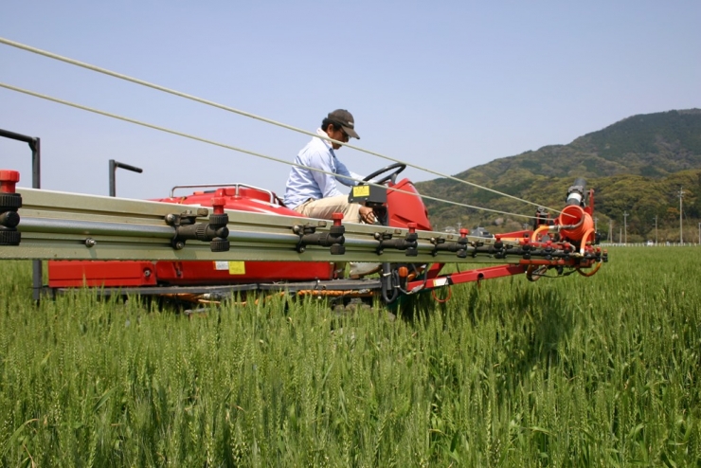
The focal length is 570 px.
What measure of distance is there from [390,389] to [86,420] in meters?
1.18

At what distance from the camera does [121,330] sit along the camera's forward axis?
3.66 meters

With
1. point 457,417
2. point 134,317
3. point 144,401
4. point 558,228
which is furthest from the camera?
point 558,228

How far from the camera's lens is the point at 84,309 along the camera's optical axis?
13.3ft

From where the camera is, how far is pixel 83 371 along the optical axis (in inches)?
101

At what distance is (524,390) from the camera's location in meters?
2.70

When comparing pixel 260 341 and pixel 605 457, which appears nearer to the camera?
pixel 605 457

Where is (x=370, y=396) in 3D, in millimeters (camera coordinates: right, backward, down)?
(94, -2645, 748)

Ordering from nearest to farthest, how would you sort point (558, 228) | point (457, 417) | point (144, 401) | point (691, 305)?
point (144, 401) → point (457, 417) → point (691, 305) → point (558, 228)

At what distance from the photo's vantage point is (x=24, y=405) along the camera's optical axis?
95.0 inches

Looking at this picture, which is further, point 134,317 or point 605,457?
point 134,317

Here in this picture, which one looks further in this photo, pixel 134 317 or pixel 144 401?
pixel 134 317

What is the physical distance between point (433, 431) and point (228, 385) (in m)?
0.90

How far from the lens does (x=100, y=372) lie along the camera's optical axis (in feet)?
8.96

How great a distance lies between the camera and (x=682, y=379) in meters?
3.28

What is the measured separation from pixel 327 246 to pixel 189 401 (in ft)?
3.43

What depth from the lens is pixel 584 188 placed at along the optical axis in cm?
646

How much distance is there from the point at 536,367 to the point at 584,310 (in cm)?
264

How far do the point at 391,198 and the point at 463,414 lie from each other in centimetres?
302

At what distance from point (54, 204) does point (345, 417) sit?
4.65 feet

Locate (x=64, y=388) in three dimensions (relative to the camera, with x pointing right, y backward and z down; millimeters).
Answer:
(-1163, -2340, 631)

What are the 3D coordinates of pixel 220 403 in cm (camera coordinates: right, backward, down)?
(-49, -217, 64)

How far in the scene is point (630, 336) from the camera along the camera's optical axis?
167 inches
